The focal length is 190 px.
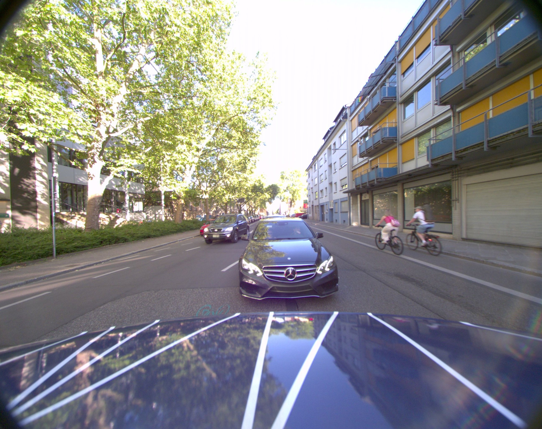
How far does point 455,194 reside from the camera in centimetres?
903

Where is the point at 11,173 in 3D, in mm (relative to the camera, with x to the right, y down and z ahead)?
(-16689, -2763, 12173)

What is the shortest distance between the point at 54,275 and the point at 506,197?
1598 cm

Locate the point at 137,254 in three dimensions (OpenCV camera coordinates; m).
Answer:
(-6.57, 1.84, 9.26)

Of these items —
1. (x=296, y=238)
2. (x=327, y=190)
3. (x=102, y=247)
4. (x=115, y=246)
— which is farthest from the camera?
(x=327, y=190)

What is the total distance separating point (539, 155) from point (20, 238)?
18.9 meters

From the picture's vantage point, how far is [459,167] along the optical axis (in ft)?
28.8

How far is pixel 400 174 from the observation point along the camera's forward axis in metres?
12.9

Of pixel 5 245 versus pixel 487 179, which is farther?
pixel 487 179

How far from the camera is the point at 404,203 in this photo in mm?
12846

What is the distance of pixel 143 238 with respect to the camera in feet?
42.0

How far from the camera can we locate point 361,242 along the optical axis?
432 inches

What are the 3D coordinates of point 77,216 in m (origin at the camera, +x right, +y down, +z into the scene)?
(-16.64, 0.03, 16.31)

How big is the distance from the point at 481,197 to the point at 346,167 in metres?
15.2

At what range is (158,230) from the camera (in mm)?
14785

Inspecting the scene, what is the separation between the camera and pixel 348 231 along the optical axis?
1693cm

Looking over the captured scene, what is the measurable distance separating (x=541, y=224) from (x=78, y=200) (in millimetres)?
34012

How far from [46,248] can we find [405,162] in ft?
62.5

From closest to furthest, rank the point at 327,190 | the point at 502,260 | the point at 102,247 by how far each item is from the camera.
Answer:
the point at 502,260 < the point at 102,247 < the point at 327,190

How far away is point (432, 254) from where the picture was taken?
6.66 meters

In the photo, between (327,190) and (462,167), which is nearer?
(462,167)

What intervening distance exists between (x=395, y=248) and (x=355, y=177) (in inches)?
590

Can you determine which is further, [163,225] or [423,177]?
[163,225]
